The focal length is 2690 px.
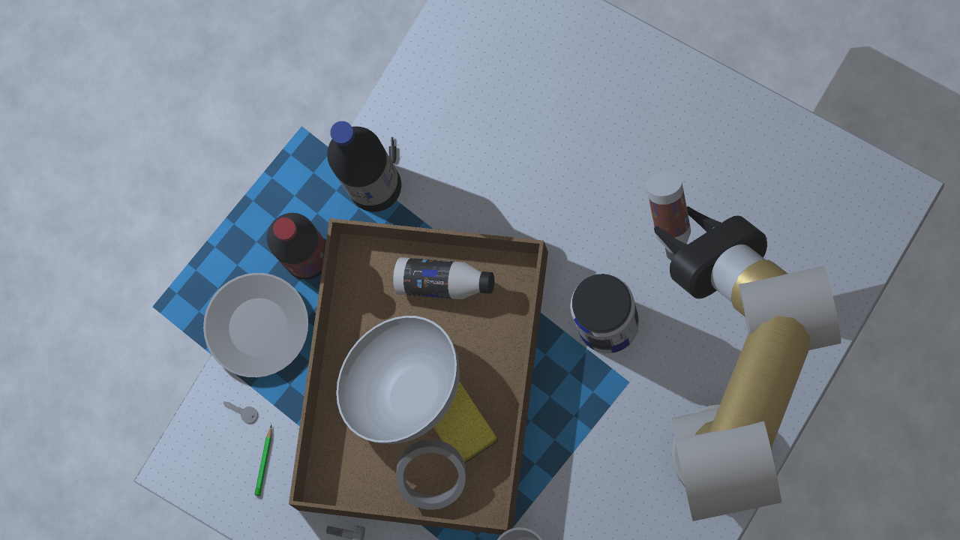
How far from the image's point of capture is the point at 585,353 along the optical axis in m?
3.725

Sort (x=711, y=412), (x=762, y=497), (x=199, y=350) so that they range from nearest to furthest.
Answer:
(x=762, y=497) < (x=711, y=412) < (x=199, y=350)

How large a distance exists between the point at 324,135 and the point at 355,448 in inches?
42.16

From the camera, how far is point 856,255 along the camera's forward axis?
12.179 ft

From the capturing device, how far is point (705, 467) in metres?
3.189

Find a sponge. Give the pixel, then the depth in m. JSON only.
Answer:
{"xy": [465, 427], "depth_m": 3.692}

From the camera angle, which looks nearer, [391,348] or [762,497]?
[762,497]

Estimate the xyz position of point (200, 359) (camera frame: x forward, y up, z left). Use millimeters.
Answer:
(4622, -154, 480)

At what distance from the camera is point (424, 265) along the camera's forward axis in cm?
371.5

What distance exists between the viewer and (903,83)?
15.054 feet

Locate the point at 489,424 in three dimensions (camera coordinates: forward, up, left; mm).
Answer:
(3716, -214, -13)

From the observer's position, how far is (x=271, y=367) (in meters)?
3.750

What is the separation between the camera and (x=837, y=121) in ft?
15.051

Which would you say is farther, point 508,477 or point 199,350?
point 199,350

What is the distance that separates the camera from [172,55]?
4.739 m

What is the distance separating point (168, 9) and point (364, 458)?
1.320m

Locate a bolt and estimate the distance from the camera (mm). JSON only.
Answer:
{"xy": [347, 532], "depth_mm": 3689}

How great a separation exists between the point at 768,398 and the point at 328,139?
159.4 cm

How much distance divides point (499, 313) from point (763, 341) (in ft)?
1.791
